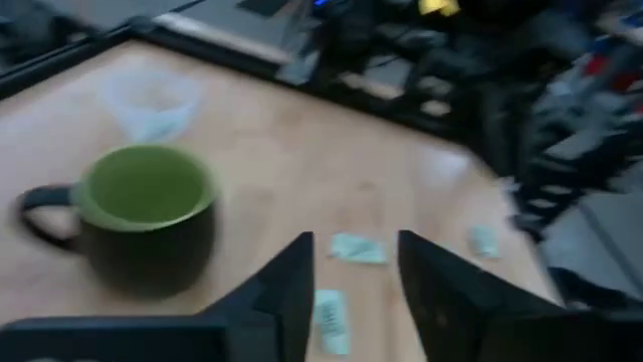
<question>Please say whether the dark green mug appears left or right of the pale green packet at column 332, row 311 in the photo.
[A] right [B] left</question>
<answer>B</answer>
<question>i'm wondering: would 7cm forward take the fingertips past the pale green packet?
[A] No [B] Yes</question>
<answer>A</answer>
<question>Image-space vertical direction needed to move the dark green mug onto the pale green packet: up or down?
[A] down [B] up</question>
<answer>A</answer>
